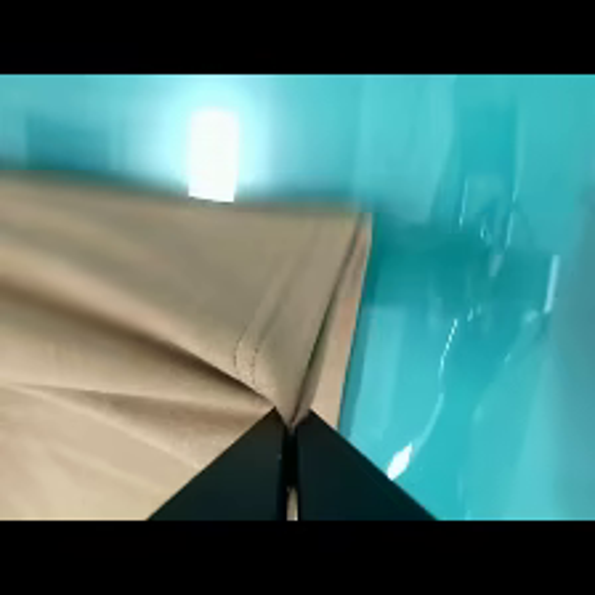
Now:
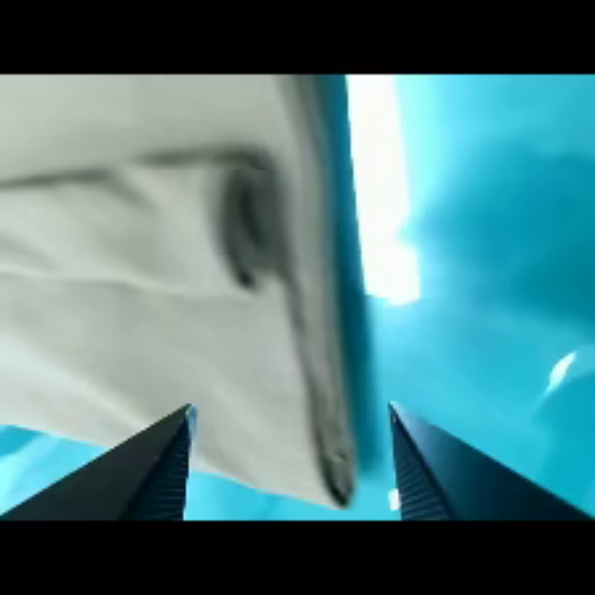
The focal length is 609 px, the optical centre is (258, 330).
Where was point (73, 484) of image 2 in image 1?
on the gripper
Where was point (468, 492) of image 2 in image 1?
on the gripper
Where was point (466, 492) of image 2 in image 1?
on the gripper
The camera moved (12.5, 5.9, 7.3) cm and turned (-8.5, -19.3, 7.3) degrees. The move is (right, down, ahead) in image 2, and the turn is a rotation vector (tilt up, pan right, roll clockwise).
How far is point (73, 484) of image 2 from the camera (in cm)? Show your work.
In image 1: it moves with the camera, so can't triangulate
Depth: about 11.8 cm
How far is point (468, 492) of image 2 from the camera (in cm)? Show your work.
In image 1: it moves with the camera, so can't triangulate
Depth: about 11.8 cm
